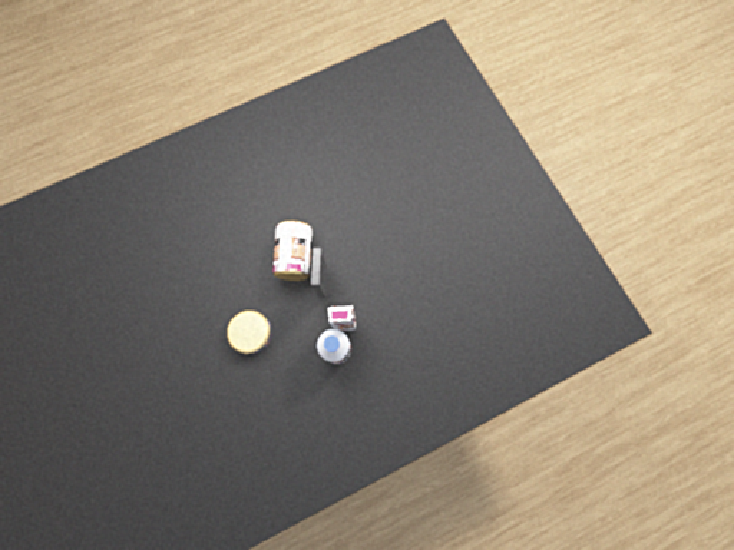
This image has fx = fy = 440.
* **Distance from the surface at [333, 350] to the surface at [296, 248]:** 23 cm
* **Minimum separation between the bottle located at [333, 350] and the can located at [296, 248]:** 13 cm
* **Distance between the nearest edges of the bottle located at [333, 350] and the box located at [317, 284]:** 8 cm
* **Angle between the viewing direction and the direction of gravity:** 15°
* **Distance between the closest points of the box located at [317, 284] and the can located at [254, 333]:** 11 cm
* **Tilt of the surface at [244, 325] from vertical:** 90°
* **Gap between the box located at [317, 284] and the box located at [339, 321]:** 5 cm
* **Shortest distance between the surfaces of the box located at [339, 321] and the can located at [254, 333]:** 13 cm
